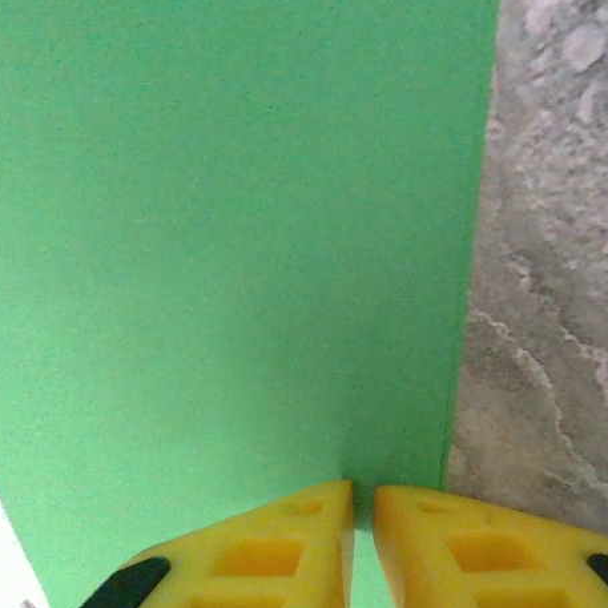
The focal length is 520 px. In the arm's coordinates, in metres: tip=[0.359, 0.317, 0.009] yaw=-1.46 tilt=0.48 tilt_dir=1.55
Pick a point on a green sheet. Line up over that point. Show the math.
Green sheet: at (212, 185)
Going straight down, the gripper lands at: (381, 502)
Error right in the picture ~ -0.023 m
Error up in the picture ~ 0.056 m
Picture right, in the arm's axes = (cos(yaw), sin(yaw)) = (cos(-1.46), sin(-1.46)) = (0.111, -0.994)
Picture up, in the arm's axes = (-sin(yaw), cos(yaw)) = (0.994, 0.111)
Move = error right * picture right + error up * picture up = -0.023 * (0.111, -0.994) + 0.056 * (0.994, 0.111) = (0.053, 0.029) m
New position = tip + move = (0.359, 0.317) + (0.053, 0.029) = (0.412, 0.346) m
Distance to move = sqrt(0.053**2 + 0.029**2) = 0.060 m
Lined up already (within 0.02 m)? 0.060 >= 0.02, so no
